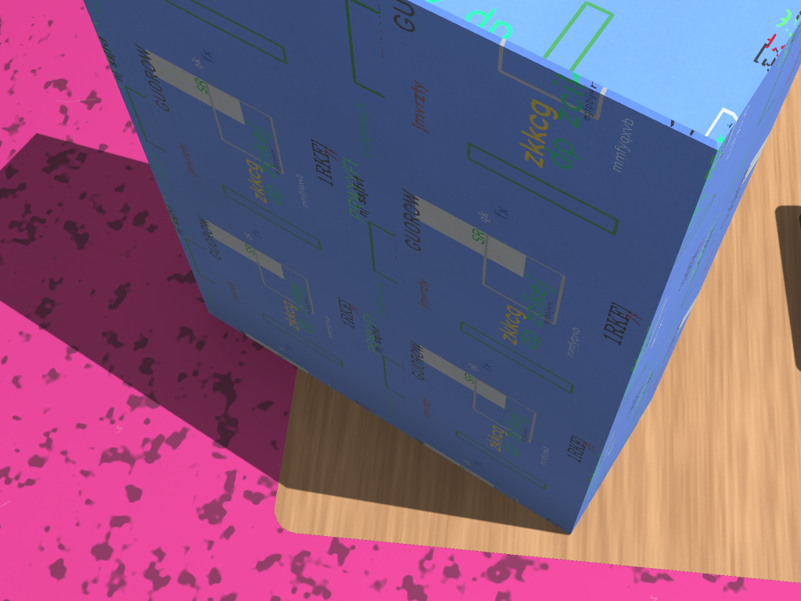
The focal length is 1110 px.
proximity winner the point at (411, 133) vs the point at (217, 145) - the point at (411, 133)
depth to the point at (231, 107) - 25 centimetres
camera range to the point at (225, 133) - 26 centimetres
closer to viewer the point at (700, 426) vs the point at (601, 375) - the point at (601, 375)
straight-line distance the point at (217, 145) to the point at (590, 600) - 18 centimetres
